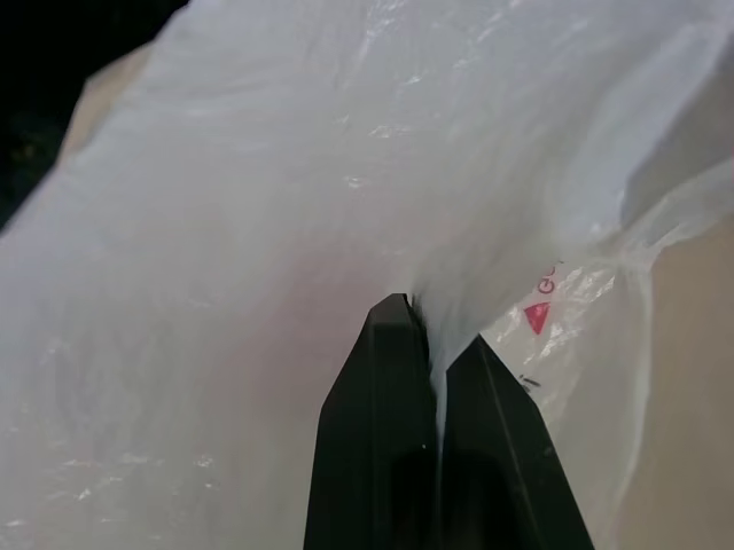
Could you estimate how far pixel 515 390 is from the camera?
0.219 feet

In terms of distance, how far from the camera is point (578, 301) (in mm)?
136

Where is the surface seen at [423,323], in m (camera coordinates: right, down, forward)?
(0.010, 0.008, 0.080)

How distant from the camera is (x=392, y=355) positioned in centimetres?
7.0

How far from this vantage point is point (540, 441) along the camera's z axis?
61 mm

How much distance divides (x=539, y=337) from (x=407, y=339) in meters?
0.078

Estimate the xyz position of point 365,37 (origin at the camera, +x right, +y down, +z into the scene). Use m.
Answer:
(-0.001, -0.087, 0.161)

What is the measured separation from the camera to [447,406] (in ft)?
0.214

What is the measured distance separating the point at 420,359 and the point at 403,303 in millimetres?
16

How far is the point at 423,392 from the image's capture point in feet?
0.216

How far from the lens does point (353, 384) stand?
68mm

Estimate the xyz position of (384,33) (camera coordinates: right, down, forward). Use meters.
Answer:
(0.006, -0.086, 0.158)

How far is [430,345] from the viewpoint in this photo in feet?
0.247

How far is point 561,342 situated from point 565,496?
86 millimetres

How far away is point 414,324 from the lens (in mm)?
77
